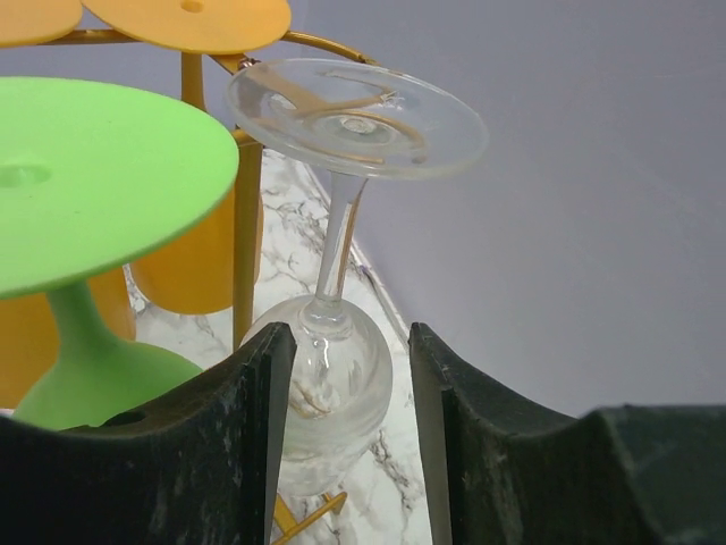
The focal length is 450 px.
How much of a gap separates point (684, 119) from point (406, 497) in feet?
1.130

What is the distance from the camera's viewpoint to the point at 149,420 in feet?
0.233

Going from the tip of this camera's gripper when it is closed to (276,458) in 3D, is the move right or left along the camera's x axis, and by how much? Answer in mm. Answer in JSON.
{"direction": "left", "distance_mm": 20}

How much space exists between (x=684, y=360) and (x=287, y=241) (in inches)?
17.77

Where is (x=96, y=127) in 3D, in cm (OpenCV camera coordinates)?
(-5.2, -2.9, 8.5)

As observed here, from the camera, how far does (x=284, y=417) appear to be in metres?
0.138

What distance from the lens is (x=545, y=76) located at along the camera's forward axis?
307mm

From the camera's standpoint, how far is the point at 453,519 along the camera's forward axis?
81mm

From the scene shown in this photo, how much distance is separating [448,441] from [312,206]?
1.947 ft

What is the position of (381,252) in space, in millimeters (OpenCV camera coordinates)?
(19, -30, 568)

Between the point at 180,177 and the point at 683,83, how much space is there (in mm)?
265

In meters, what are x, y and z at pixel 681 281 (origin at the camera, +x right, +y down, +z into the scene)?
(0.177, 0.003, 0.247)

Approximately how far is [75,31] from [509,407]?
16.2cm

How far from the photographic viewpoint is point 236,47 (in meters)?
0.150

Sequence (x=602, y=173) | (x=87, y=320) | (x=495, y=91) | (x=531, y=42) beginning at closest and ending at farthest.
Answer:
(x=87, y=320)
(x=602, y=173)
(x=531, y=42)
(x=495, y=91)

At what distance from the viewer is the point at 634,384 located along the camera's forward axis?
11.13 inches

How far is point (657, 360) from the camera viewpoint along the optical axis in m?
0.267

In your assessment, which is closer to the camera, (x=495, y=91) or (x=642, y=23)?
(x=642, y=23)

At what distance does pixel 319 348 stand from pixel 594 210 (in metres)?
0.220

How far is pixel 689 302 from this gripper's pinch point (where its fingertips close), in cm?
21.0

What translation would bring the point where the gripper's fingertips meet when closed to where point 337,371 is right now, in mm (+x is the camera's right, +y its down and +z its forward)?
(-5, 16, 14)

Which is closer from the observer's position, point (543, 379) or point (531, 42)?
point (531, 42)

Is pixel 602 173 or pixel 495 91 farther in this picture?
pixel 495 91

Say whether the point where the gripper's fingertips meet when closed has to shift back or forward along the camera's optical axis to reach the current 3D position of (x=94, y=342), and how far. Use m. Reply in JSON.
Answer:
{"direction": "back", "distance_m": 0.041}

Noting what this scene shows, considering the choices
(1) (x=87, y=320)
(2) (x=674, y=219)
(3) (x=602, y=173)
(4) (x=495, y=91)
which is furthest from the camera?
(4) (x=495, y=91)

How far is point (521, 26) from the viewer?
1.041ft

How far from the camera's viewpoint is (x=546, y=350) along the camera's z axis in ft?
1.132
